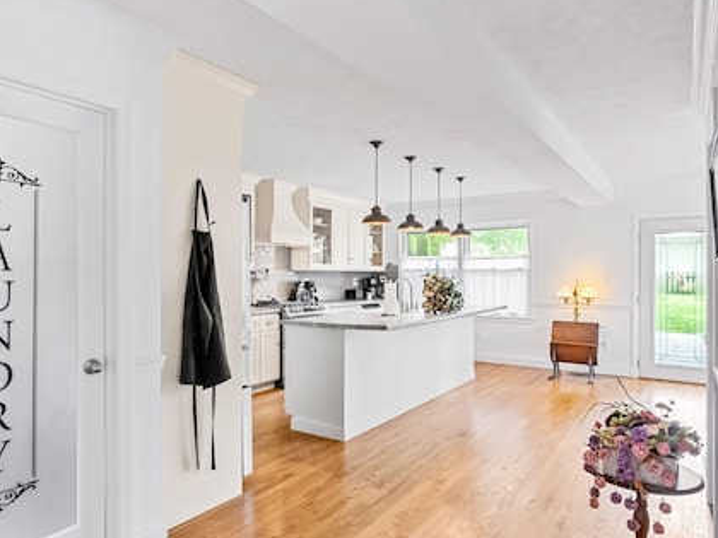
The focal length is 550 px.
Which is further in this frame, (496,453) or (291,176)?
(291,176)

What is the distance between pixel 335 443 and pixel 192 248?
207cm

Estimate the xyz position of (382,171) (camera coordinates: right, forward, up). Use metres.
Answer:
(0.25, 5.89, 1.05)

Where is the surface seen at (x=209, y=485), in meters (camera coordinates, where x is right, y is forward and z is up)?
(-0.82, 3.03, -1.19)

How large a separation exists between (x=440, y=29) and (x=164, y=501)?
2.56 m

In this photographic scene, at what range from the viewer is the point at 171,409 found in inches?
112

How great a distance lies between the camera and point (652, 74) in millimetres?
3079

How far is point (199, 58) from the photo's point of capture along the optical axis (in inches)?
112

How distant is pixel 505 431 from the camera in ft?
14.7

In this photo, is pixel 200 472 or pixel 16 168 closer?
pixel 16 168

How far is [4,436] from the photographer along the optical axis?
7.04ft

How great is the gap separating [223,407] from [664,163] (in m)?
4.77

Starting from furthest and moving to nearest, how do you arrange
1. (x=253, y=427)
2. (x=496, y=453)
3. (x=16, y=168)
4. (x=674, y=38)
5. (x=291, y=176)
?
1. (x=291, y=176)
2. (x=253, y=427)
3. (x=496, y=453)
4. (x=674, y=38)
5. (x=16, y=168)

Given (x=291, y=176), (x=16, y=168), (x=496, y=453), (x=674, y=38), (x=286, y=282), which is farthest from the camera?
(x=286, y=282)

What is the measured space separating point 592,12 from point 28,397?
2.87 m

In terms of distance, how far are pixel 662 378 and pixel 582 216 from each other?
220 centimetres

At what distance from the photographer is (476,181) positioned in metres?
6.54

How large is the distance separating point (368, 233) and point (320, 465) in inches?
202

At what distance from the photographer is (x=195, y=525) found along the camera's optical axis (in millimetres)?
2861

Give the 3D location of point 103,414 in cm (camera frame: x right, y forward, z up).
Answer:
(-113, 245, -64)

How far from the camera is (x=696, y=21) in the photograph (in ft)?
7.72

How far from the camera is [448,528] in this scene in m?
2.82

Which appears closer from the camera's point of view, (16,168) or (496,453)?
(16,168)
